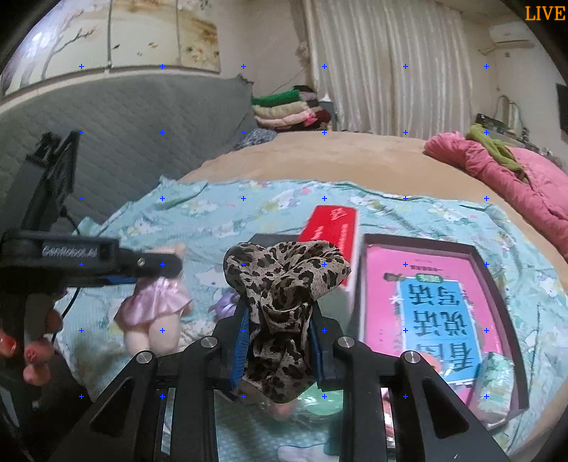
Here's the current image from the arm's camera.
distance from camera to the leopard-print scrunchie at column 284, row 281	11 centimetres
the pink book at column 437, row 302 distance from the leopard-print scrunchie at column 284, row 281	26 centimetres
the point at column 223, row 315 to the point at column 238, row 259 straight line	14 centimetres
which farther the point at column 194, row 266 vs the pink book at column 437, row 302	The point at column 194, row 266
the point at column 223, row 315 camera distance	24 centimetres
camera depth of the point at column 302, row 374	9 centimetres
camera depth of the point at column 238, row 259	13 centimetres
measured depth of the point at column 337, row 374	7 centimetres
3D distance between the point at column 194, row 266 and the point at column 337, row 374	35 centimetres
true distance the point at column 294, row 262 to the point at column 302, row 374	6 centimetres
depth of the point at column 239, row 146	133 centimetres
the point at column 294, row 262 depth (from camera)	13 centimetres
